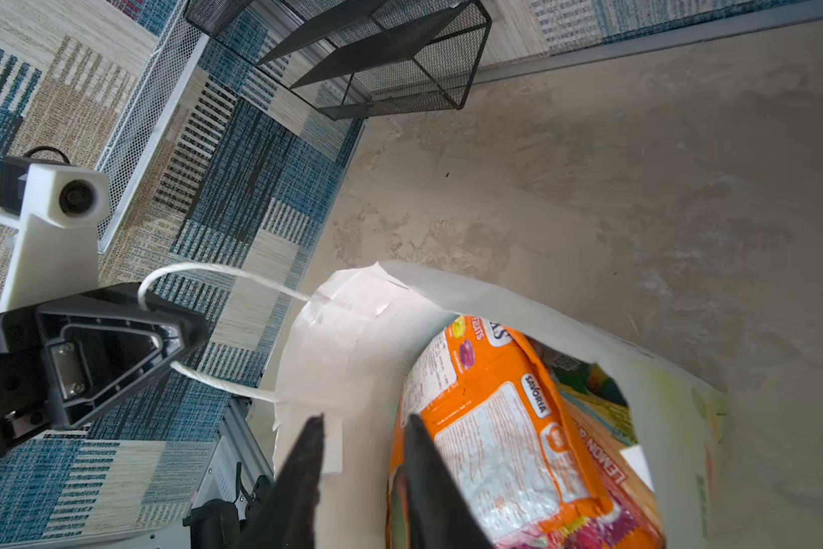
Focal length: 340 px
Prompt: Along the tool's pointing axis, how far past the tip is the orange packet @ (481, 392)? [millimetres]
Response: 73

Prompt: Identify whether the orange packet @ (481, 392) is left or right of the gripper in the image.
Response: right

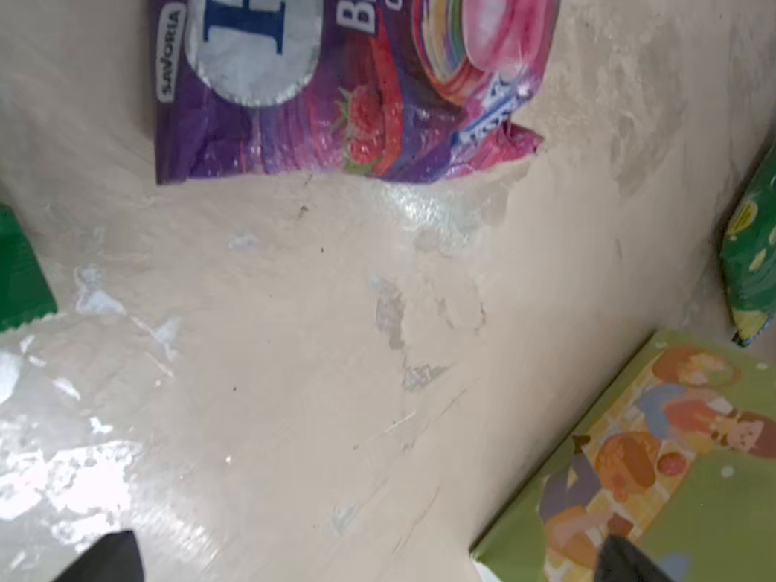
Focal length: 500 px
Prompt: Along the tool's pointing axis, how far past the tip is the green snack packet @ (766, 244)? [millimetres]
Response: 279

Prompt: Identify whether the green snack packet @ (766, 244) is left or right of the gripper in the image.
Response: right

